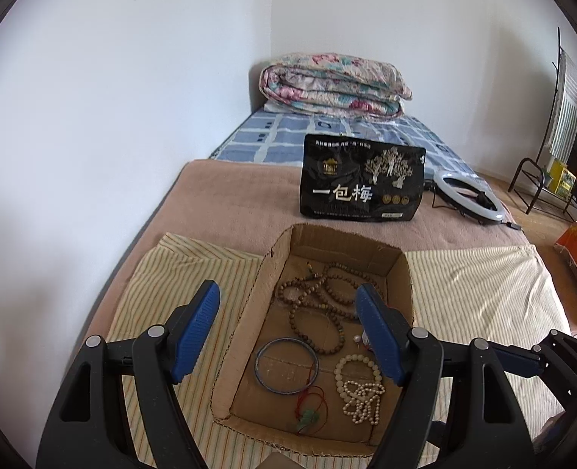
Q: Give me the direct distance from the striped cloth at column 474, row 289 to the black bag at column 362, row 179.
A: 29.0 cm
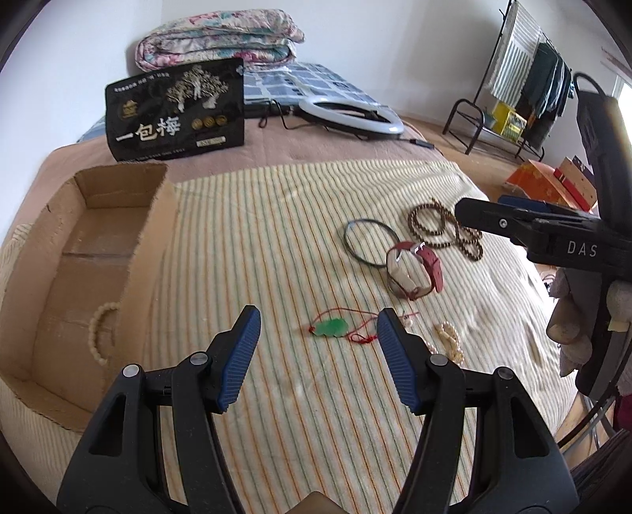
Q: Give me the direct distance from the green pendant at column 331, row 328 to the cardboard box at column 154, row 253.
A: 17.1 cm
